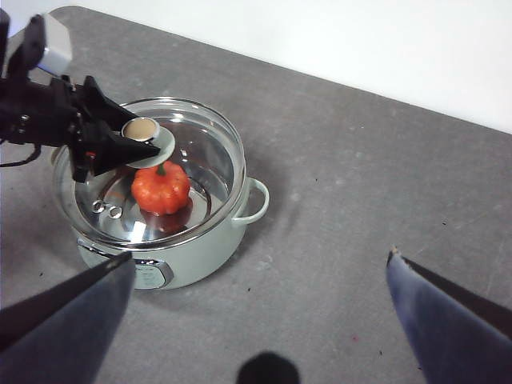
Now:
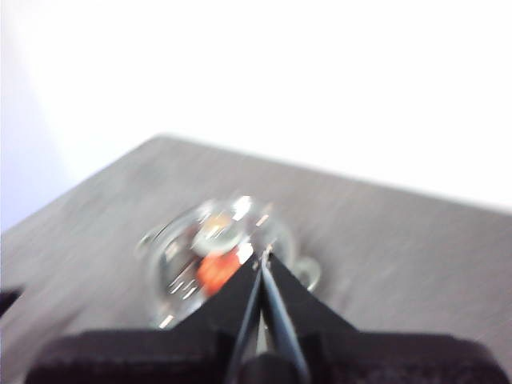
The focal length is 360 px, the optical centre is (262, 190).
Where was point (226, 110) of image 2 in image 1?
out of view
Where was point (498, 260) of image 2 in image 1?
[445, 167]
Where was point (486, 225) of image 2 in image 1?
[437, 129]
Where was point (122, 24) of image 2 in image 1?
out of view
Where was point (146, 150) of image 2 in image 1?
hidden
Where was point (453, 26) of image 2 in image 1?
out of view
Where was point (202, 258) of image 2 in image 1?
[134, 171]
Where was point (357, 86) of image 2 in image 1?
out of view
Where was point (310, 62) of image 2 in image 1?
out of view
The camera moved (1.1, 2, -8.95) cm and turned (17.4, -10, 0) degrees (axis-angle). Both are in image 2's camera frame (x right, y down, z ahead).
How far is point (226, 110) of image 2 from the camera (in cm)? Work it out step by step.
In image 1: out of view, so can't triangulate
Depth by eye ≈ 103.6 cm
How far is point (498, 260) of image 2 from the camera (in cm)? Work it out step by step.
In image 1: (445, 167)
Lens distortion: small
With the camera's turn undone = (445, 167) rotated by (-17.4, 10, 0) degrees = (540, 282)
Disparity in x = 540 - 498 = 42 px
Pixels from centre = 540 - 262 = 278 px
Depth = (focal length × move right - pixels from centre × move ahead) / disparity = (360 × 1.1 - 278 × (-8.95)) / 42 = (396 - (-2488.1)) / 42 = 2884.1 / 42 = 68.7 cm
